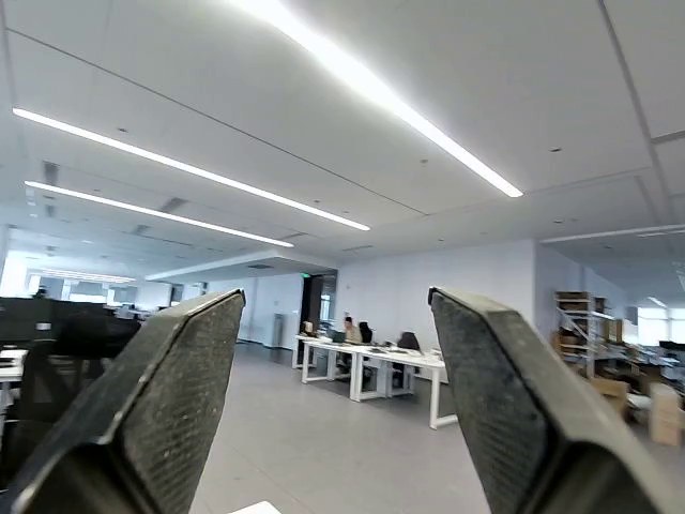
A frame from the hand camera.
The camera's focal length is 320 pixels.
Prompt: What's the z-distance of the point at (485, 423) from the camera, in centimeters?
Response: 6.9 cm

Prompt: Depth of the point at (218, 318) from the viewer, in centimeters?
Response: 8.2 cm

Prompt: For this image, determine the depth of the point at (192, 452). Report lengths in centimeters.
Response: 6.9 cm

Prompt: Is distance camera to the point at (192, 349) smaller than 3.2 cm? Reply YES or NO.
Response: NO

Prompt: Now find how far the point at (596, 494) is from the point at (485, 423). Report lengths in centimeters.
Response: 2.2 cm

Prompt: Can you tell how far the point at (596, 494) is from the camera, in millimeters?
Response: 49 mm

